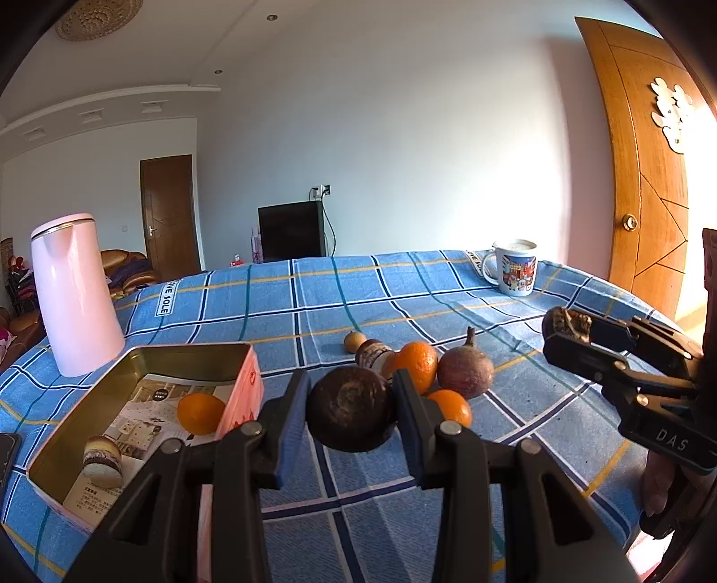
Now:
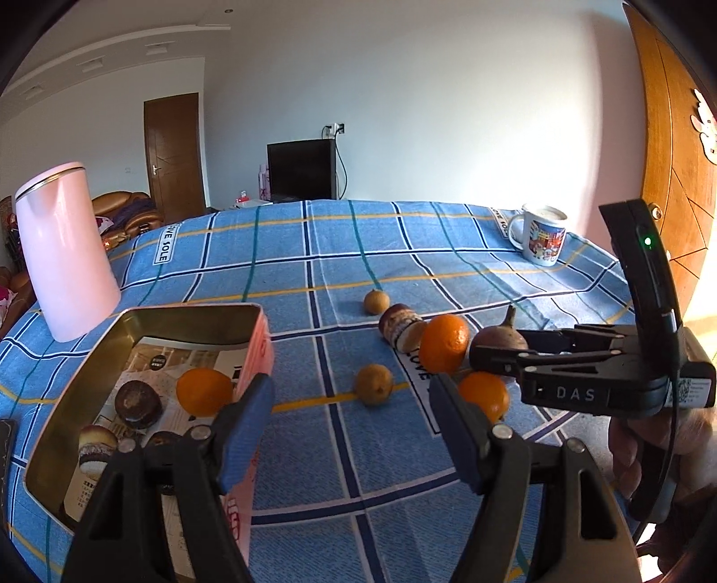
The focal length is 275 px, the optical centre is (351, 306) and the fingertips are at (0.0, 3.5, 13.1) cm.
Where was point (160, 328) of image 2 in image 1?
[163, 366]
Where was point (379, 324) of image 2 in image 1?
[356, 359]
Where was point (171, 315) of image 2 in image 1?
[174, 354]
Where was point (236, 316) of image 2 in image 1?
[230, 355]
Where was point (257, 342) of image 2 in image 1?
[247, 372]
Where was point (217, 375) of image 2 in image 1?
[214, 399]
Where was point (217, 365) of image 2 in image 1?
[214, 394]
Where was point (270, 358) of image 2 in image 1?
[260, 390]
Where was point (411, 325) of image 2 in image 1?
[382, 355]
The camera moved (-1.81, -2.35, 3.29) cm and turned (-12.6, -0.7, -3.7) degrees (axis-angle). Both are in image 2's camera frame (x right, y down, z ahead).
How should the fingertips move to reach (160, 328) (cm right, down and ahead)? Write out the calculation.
In image 1: (163, 366)
Lens distortion: too large to triangulate
Estimated depth: about 21.1 cm
Right of the camera: about -17.8 cm
Down from the camera: about 2.0 cm
From the fingertips = (right, down, depth) - fingertips = (-17.8, 2.0, 21.1) - (0.0, 3.5, 13.1) = (-17.8, -1.5, 8.0) cm
Between the fingers? no
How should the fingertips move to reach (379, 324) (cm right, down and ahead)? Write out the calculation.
In image 1: (356, 359)
Lens distortion: small
Without the rotation = (356, 359) rotated by (12.6, 0.7, 3.7) degrees = (358, 298)
Disparity in y = 298 - 324 = -26 px
Pixels from centre = 298 - 306 = -8 px
Depth = (focal length * move down - pixels from centre * move ahead) / disparity = (275 * (-2.35) - (-8) * 3.29) / (-26) = (-646.25 - (-26.32)) / (-26) = -619.93 / (-26) = 23.8 cm
Right of the camera = (x - centre x) * depth / focal length = (379 - 351) * 23.8 / 275 = 2.4 cm
Down from the camera = (y - centre y) * depth / focal length = (324 - 306) * 23.8 / 275 = 1.6 cm
From the fingertips = (right, down, depth) - fingertips = (2.4, 1.6, 23.8) - (0.0, 3.5, 13.1) = (2.4, -1.9, 10.7) cm
Between the fingers? no
